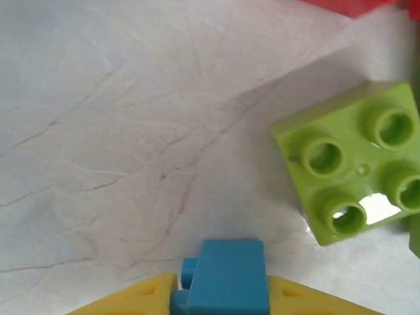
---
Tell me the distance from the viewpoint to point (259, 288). 0.076 m.
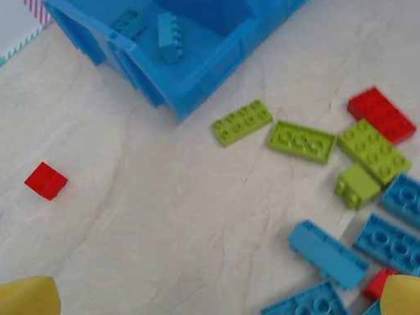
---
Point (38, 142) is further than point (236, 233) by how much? by 0.119 m
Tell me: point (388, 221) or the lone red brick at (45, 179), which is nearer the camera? Pretty sure it's point (388, 221).
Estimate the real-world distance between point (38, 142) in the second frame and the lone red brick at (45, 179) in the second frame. 0.087 m or so.
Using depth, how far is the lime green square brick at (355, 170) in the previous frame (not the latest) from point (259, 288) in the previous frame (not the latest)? Roughly 0.036 m.
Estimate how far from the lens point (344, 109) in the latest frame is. I'd estimate 0.352 m.
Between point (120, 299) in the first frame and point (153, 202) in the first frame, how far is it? My estimate is 0.033 m.
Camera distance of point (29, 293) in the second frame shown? Roughly 0.080 m from the viewpoint.
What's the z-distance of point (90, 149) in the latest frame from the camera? It's about 0.406 m away.
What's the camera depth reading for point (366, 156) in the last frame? Roughly 0.301 m.
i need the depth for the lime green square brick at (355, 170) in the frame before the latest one Roughly 0.075 m from the viewpoint.
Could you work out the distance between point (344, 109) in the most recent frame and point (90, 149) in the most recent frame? Roughly 0.304 m in a straight line.
